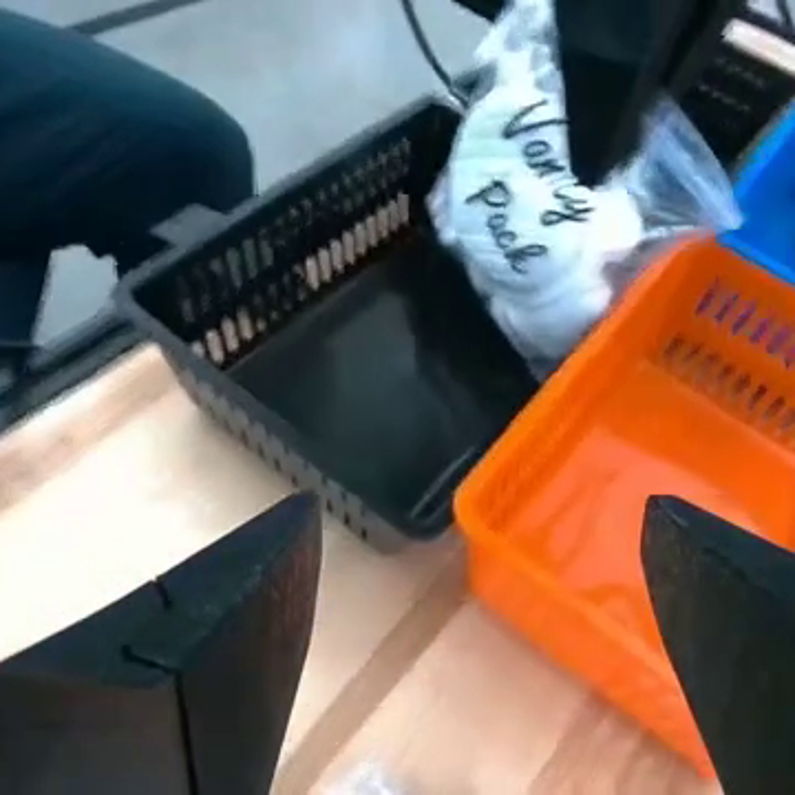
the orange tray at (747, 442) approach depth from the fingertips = 14.8 centimeters
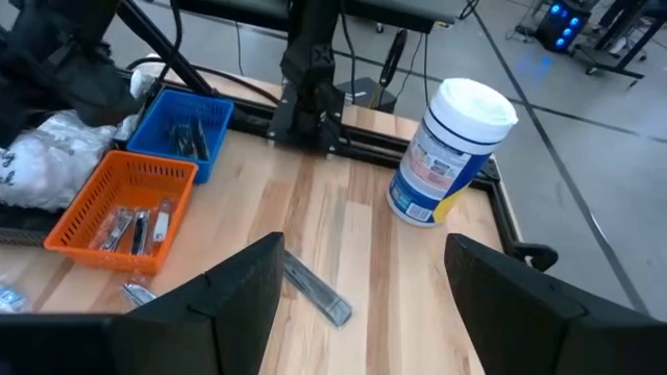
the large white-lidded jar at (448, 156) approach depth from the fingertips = 33.2 centimeters
